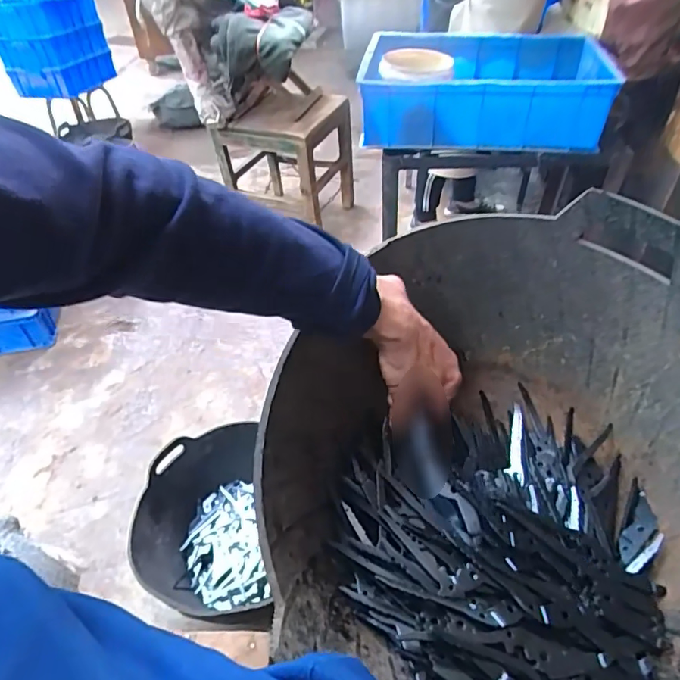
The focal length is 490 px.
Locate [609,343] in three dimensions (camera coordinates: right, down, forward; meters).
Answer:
(0.270, 0.003, 0.488)

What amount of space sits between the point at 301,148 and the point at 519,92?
3.089ft

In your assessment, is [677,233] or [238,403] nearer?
[677,233]

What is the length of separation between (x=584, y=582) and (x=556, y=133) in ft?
2.98

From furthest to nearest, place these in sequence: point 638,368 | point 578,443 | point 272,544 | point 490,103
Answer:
point 490,103, point 578,443, point 638,368, point 272,544

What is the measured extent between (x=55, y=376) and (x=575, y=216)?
67.00 inches

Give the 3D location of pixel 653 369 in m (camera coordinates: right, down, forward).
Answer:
(0.297, 0.028, 0.460)

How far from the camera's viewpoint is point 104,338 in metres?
1.77

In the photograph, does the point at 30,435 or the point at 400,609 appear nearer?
the point at 400,609

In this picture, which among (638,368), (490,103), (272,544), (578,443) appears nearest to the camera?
(272,544)

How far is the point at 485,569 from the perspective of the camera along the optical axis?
1.305ft

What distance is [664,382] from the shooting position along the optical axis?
1.492ft

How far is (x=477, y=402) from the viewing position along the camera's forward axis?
0.57m

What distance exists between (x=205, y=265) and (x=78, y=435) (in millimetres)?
1390

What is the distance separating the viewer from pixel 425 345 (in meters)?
0.42

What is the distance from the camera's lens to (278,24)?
161.9 cm

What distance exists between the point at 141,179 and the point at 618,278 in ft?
1.36

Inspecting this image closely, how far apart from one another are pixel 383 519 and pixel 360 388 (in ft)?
0.51

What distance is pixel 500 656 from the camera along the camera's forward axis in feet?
1.14

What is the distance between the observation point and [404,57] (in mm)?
1052

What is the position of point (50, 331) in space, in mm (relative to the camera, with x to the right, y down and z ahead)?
(-1045, -31, 1753)

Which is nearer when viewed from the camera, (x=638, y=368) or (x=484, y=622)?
(x=484, y=622)

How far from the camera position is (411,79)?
1051 millimetres
